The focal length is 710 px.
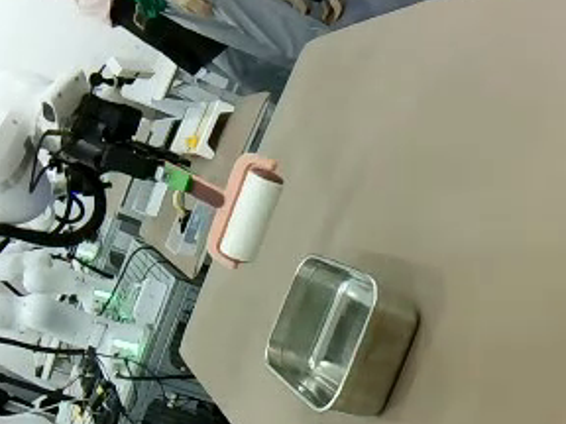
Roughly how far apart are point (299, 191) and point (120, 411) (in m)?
1.360

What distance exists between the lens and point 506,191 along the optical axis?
0.573 metres

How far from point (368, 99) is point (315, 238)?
194 mm

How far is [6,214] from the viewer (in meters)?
0.938

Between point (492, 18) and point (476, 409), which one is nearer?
point (476, 409)

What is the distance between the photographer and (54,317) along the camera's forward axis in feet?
6.783

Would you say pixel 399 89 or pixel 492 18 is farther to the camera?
pixel 399 89

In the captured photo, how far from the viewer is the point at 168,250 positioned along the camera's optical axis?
2.397m

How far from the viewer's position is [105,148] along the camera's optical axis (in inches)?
33.99

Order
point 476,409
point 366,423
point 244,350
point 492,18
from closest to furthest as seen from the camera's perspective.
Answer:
point 476,409
point 366,423
point 492,18
point 244,350

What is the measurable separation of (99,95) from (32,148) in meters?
0.115

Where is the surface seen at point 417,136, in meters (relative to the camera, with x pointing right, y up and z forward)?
(0.142, 0.081, 0.745)

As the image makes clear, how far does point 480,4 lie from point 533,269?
36.2cm

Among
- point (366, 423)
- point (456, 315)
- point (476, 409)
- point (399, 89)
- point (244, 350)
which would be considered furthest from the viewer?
point (244, 350)

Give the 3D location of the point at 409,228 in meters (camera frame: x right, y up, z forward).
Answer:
(0.123, -0.016, 0.686)

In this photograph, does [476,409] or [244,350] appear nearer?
[476,409]

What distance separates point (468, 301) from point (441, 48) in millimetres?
342

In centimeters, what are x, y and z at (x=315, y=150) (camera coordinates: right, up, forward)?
(4.4, 8.7, 99.4)

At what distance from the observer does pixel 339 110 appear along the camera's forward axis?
984 mm

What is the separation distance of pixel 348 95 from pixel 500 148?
0.392m

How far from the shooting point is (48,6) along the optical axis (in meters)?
4.135

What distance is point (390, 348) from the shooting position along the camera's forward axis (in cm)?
58.8

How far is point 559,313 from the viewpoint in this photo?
1.513ft
